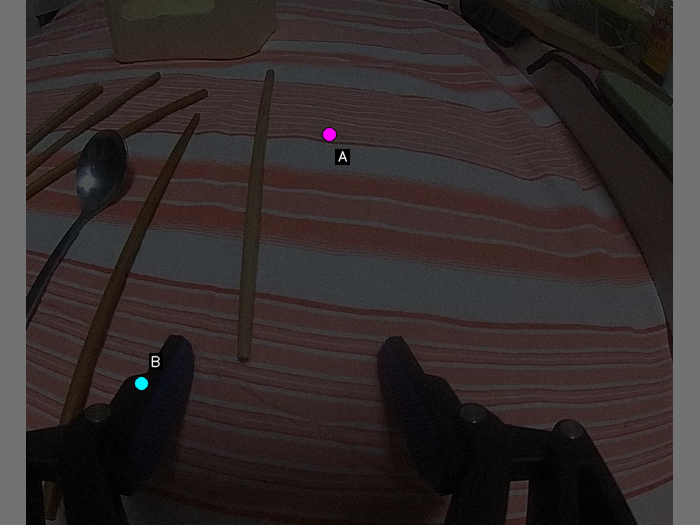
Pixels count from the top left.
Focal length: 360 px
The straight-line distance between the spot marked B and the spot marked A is 17.5 cm.
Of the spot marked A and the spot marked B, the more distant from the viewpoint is the spot marked A.
